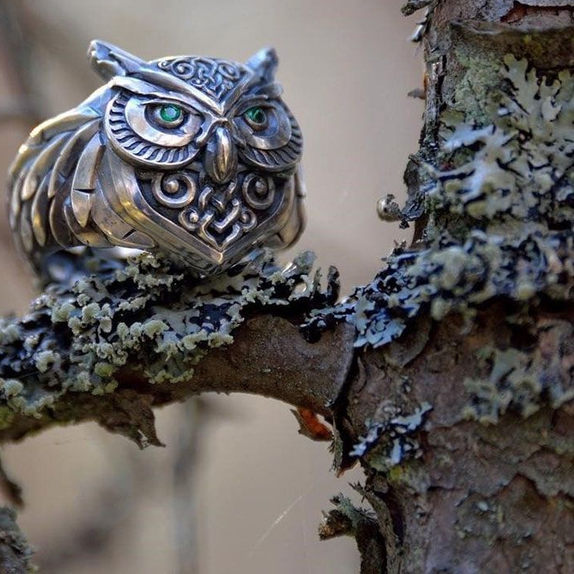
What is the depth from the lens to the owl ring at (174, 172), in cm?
62.5
